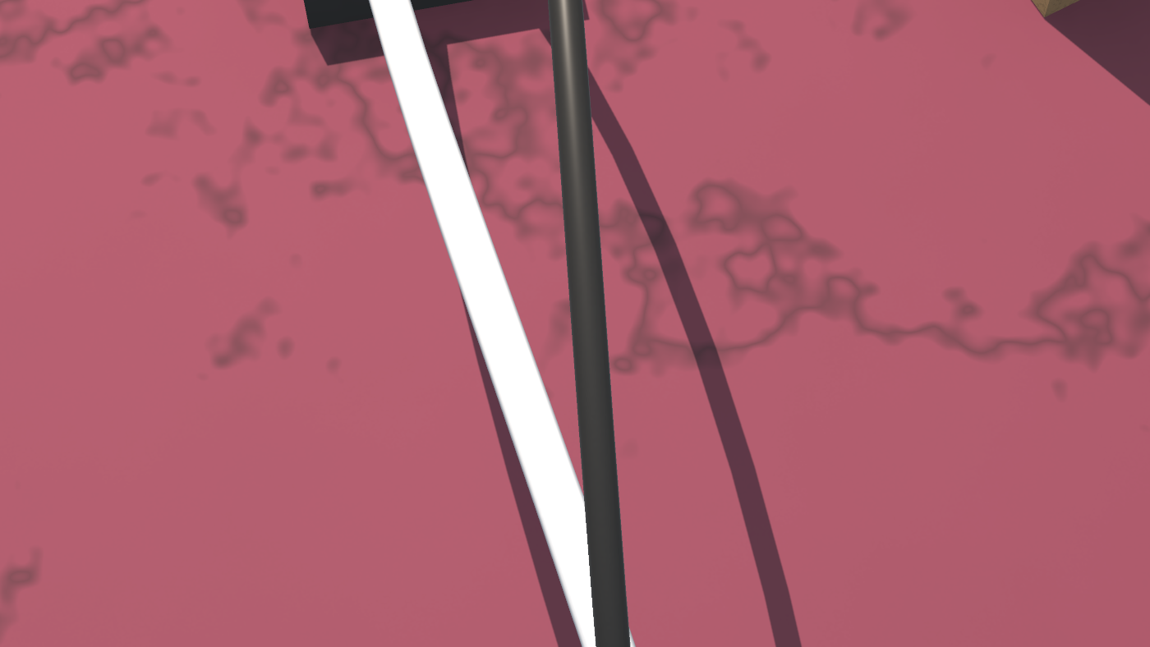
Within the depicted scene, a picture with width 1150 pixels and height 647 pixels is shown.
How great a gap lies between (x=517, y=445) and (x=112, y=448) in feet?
0.726

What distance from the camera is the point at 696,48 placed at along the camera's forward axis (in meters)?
0.656

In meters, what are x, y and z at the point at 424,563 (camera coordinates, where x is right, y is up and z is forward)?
(-0.036, -0.057, 0.596)

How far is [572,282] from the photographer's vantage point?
349 mm

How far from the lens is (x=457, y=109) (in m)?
0.649

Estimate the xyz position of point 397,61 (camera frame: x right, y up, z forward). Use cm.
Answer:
(-3.4, 5.0, 48.1)

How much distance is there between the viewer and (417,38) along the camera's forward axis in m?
0.488

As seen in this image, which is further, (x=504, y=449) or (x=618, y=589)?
(x=504, y=449)

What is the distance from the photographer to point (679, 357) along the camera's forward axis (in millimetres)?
618

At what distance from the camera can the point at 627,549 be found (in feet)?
1.960

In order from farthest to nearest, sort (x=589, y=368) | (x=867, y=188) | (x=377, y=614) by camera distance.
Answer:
(x=867, y=188) → (x=377, y=614) → (x=589, y=368)

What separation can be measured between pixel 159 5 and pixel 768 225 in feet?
0.561

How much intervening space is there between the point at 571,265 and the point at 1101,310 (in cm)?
30.3

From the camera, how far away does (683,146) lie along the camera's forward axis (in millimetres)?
643

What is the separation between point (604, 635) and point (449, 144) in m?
0.133

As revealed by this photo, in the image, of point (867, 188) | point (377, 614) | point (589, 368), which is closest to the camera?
point (589, 368)

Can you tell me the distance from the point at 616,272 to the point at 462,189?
182 mm

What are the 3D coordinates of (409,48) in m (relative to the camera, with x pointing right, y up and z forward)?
(-0.032, 0.053, 0.484)

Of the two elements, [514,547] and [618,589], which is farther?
[514,547]

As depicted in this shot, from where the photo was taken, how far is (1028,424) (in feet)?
2.001

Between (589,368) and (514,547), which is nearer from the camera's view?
(589,368)

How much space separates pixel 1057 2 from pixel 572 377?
0.163m

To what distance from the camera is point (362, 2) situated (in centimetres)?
65.1
